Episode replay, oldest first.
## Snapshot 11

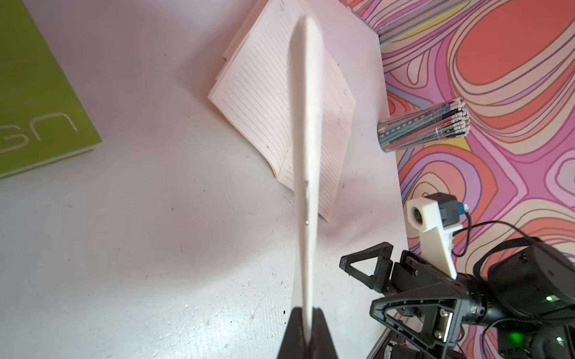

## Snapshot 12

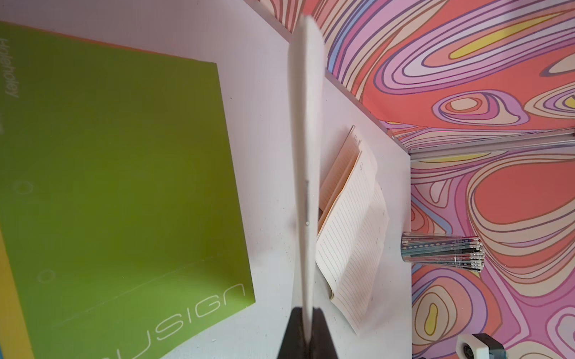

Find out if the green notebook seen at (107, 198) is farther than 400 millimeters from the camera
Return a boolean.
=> False
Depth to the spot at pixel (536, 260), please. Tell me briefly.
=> The spot at pixel (536, 260) sits about 589 millimeters away.
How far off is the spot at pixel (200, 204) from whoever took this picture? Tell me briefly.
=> The depth is 206 millimeters.
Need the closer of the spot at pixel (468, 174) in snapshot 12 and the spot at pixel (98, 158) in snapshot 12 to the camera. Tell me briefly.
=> The spot at pixel (98, 158) in snapshot 12 is nearer.
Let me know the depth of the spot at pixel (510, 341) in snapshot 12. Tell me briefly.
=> I'd say 594 millimeters.
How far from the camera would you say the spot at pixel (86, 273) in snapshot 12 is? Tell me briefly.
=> About 153 millimeters.
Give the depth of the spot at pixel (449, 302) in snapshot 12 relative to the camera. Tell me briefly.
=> I'd estimate 702 millimeters.
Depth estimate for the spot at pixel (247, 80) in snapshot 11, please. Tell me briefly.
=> I'd estimate 281 millimeters.
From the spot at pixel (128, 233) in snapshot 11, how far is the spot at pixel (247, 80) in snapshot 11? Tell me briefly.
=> I get 186 millimeters.
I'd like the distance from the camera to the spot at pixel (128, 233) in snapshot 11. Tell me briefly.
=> Depth: 211 millimeters.
